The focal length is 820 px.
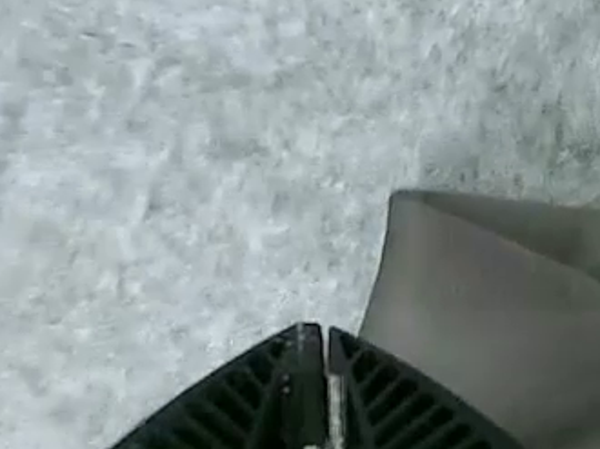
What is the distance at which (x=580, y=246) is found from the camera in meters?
0.173

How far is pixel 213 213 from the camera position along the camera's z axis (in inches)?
6.91

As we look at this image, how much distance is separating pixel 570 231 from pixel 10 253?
0.388 ft

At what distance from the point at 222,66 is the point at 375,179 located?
3.9cm

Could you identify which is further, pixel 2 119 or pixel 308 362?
pixel 2 119

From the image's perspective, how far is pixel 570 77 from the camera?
167 millimetres

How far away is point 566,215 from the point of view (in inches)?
6.82

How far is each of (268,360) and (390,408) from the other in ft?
0.067

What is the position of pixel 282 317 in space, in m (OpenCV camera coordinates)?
(-0.004, 0.020, 0.183)

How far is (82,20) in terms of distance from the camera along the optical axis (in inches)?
6.45

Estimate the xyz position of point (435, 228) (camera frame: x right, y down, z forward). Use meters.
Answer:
(0.029, 0.001, 0.175)

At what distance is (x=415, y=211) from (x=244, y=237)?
0.037m

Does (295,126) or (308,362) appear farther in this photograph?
(295,126)

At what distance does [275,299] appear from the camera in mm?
181

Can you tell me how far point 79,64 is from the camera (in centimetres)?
16.6

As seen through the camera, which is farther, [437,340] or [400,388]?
[437,340]

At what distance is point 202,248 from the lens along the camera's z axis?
0.584 ft

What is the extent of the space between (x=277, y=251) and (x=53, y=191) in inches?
1.87

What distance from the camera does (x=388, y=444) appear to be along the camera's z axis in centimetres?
9.9

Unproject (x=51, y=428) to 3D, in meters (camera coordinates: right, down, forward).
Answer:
(-0.055, 0.046, 0.191)
